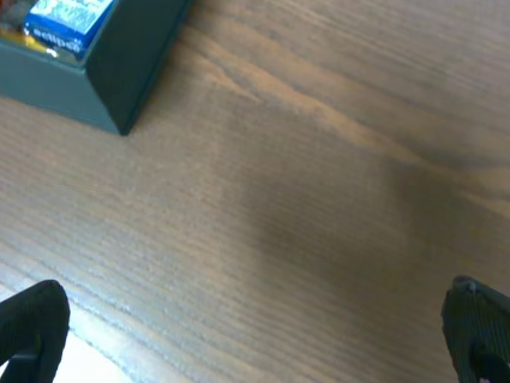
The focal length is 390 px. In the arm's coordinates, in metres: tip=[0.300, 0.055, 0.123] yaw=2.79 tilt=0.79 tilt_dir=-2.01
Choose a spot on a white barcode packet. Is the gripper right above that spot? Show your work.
White barcode packet: at (65, 18)
Where the gripper would land: (231, 309)
Offset right in the picture ~ -0.088 m
Offset up in the picture ~ 0.134 m
Picture right, in the arm's axes = (cos(yaw), sin(yaw)) = (cos(2.79), sin(2.79)) = (-0.939, 0.344)
Picture up, in the arm's axes = (-sin(yaw), cos(yaw)) = (-0.344, -0.939)
Move = offset right * picture right + offset up * picture up = -0.088 * (-0.939, 0.344) + 0.134 * (-0.344, -0.939) = (0.037, -0.156) m
New position = tip + move = (0.300, 0.055) + (0.037, -0.156) = (0.337, -0.101) m
Distance to move = sqrt(0.037**2 + (-0.156)**2) = 0.160 m
Lined up (within 0.02 m)? 0.160 >= 0.02, so no
